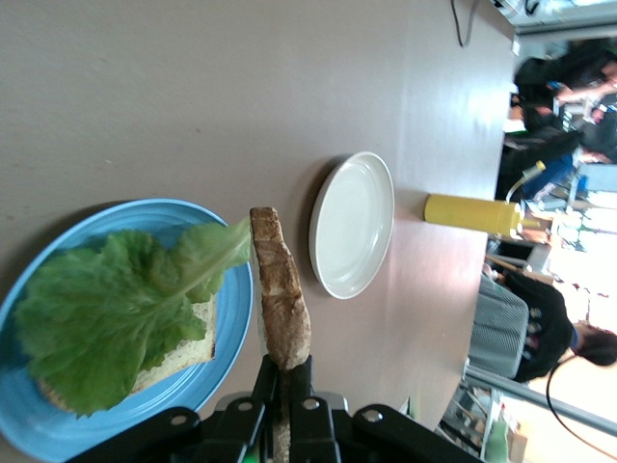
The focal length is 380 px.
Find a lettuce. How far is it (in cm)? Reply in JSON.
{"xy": [106, 310], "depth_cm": 25.1}
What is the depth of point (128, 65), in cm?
26.4
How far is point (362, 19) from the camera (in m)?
0.485
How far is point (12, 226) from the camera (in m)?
0.226
